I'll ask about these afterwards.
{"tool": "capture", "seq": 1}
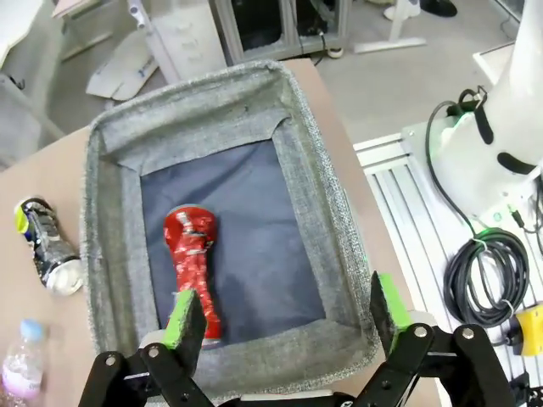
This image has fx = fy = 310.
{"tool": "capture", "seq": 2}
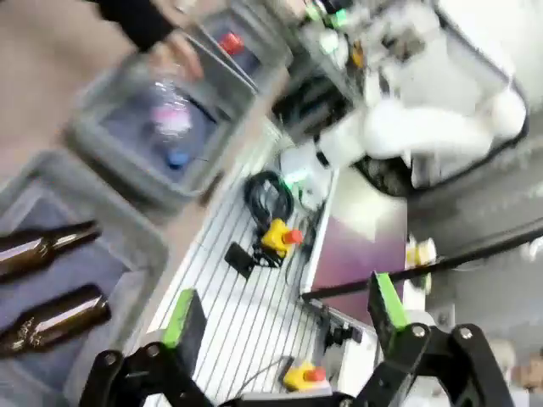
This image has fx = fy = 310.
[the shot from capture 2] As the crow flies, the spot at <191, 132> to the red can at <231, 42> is 28.6 cm.
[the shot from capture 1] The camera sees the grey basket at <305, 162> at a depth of 32.2 cm.
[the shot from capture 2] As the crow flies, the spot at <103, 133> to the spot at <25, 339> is 26.8 cm.
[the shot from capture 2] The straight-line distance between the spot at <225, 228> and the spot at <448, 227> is 310.3 cm.
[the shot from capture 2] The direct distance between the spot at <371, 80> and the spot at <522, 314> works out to 230.2 cm.
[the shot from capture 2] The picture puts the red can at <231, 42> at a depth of 67.1 cm.
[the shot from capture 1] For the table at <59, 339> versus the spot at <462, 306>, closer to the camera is the table at <59, 339>.
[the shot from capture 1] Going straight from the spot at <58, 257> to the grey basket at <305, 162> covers 28.6 cm.
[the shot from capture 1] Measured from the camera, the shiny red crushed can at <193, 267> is 25.8 cm away.
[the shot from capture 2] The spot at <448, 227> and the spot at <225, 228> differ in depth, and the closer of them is the spot at <225, 228>.
